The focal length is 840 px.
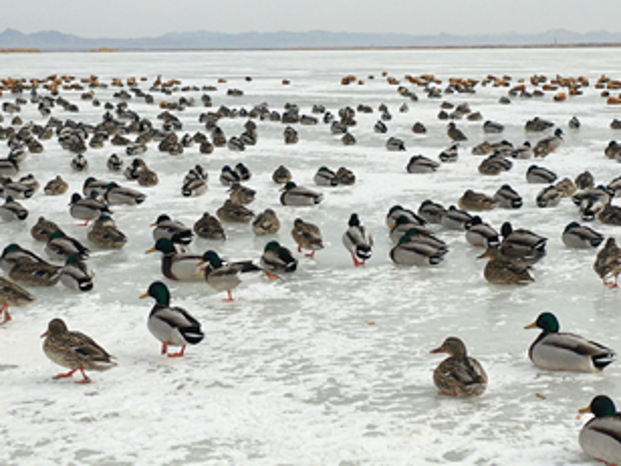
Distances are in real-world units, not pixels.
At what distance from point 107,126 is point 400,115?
35.1 feet

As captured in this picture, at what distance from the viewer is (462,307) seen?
345 inches

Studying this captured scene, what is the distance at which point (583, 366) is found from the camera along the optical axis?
6589 mm

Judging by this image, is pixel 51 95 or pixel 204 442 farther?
pixel 51 95

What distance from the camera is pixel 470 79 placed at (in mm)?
47372

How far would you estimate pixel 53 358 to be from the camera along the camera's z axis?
6817 mm

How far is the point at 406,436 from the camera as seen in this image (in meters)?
5.60

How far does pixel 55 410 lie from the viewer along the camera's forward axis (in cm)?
629

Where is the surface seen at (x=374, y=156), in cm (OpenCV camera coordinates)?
(157, -185, 2058)

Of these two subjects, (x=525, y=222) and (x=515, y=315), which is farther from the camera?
(x=525, y=222)

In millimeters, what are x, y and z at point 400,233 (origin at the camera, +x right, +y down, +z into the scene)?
(1178, 9, 10878)

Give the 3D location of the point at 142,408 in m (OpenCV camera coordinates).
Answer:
(-1.26, 1.32, 6.29)

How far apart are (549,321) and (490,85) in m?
38.5

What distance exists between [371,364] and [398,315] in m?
1.52

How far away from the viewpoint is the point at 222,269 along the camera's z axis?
9.32m

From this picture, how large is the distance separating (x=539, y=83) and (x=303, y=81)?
523 inches

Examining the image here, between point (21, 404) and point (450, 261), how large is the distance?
6057 mm

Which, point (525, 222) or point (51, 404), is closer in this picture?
point (51, 404)

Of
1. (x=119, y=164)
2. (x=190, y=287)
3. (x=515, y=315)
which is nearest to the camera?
(x=515, y=315)

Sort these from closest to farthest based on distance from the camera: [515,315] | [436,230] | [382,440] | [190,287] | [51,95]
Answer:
[382,440], [515,315], [190,287], [436,230], [51,95]

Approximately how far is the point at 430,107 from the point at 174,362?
87.7 feet

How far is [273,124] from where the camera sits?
93.4 ft

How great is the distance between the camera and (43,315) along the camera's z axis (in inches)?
350
